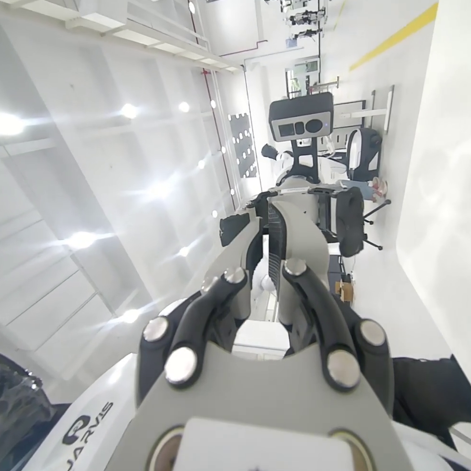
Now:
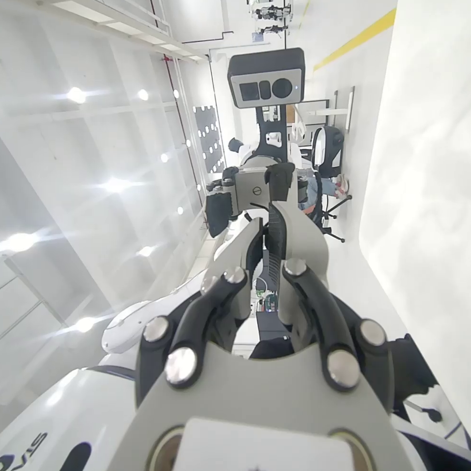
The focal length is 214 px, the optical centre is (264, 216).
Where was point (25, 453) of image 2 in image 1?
[98, 416]
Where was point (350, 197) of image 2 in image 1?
[388, 201]
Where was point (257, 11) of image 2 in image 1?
[291, 17]
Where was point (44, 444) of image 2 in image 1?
[111, 411]
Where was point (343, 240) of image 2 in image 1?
[380, 247]
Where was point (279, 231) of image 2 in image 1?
on the gripper
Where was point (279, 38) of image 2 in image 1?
[313, 42]
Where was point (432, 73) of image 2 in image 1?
[469, 85]
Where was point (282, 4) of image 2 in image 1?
[316, 8]
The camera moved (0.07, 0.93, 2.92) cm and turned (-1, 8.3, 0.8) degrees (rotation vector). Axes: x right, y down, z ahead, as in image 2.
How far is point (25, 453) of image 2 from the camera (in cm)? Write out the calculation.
Same point in image 1: (98, 416)
Lens distortion: too large to triangulate
Estimated depth ≈ 25.0 cm
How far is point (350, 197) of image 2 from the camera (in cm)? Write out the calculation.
Same point in image 1: (388, 201)
Lens distortion: small
With the camera's turn undone = (388, 201) rotated by (1, -8.3, -0.8) degrees = (349, 197)
Disparity in x = 349 − 350 = -1 px, too small to triangulate
Estimated depth ≈ 259.3 cm
